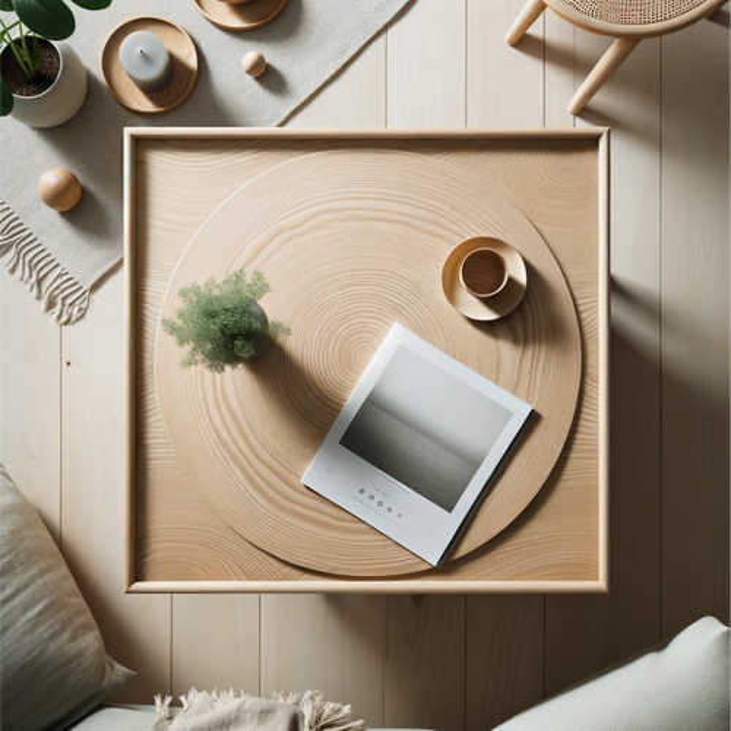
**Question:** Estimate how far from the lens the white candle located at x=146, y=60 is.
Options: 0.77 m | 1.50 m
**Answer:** 1.50 m

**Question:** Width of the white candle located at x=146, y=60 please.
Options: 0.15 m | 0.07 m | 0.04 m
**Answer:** 0.07 m

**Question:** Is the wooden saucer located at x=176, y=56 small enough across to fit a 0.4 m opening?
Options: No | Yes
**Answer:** Yes

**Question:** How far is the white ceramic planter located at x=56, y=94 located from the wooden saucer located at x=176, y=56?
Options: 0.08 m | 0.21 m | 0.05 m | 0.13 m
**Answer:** 0.21 m

